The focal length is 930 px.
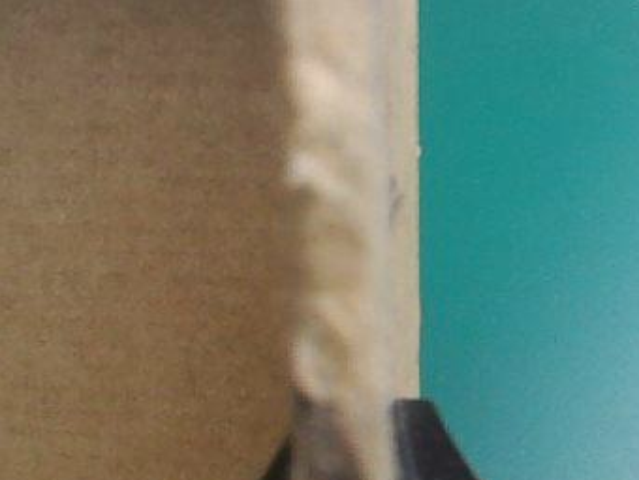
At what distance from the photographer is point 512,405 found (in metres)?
0.489

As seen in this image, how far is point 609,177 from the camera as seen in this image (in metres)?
0.559

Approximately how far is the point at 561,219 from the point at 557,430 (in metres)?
0.135

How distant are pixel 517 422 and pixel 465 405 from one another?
29 mm

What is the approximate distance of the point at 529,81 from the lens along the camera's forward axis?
61.8cm

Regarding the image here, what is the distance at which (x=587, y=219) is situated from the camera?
0.546m

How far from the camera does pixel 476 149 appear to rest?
0.594 meters

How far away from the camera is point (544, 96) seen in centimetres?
60.8

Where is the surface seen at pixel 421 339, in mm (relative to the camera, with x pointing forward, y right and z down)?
(524, 58, 56)

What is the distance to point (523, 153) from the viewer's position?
0.584 meters

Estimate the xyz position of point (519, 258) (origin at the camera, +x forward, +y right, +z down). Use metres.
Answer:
(0.540, 0.117, 0.011)

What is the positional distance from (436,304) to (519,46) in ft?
0.699

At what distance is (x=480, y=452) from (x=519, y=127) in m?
0.224

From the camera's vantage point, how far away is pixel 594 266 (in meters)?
0.526

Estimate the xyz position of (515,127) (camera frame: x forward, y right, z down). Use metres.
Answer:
(0.598, 0.128, -0.073)

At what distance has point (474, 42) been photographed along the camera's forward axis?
0.650 metres
